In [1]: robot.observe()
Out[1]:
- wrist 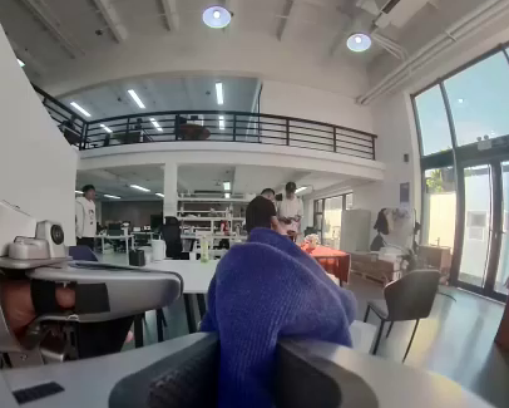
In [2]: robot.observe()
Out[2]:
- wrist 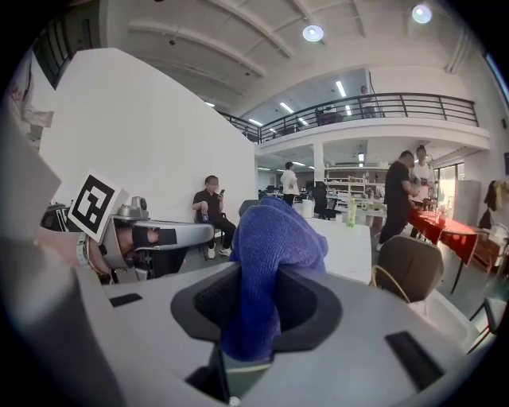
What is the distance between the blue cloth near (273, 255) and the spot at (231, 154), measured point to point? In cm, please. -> About 243 cm
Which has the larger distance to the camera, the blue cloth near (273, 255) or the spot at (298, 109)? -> The spot at (298, 109)
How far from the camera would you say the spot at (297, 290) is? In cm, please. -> About 7 cm
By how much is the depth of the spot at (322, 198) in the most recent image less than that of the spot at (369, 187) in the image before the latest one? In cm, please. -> 264 cm
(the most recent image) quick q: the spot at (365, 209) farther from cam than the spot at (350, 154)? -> No
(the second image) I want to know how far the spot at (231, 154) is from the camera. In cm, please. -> About 223 cm
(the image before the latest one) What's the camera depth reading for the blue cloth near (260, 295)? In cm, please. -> About 9 cm
